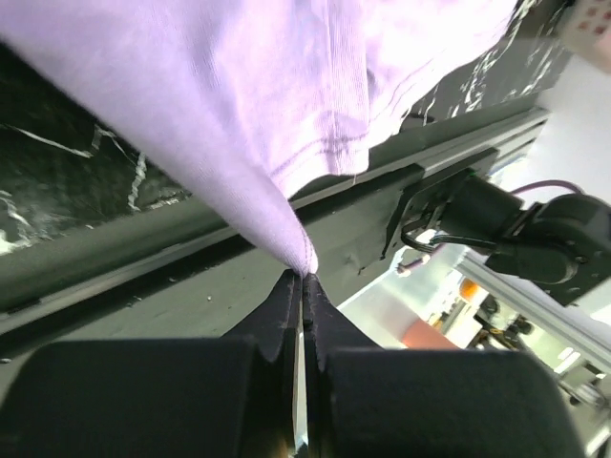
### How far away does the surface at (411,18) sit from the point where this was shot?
16.2 cm

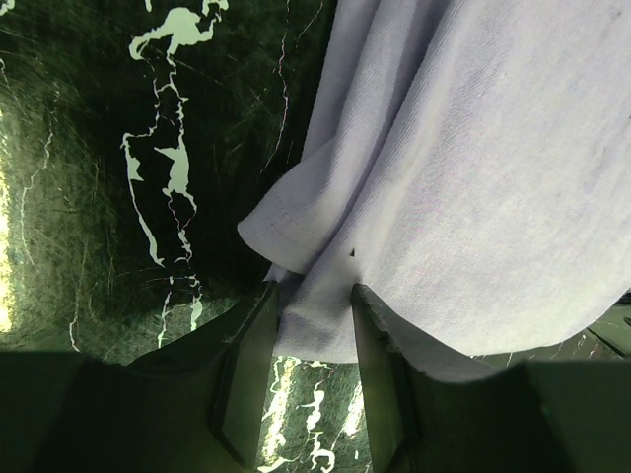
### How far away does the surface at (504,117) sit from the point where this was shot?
13.9 cm

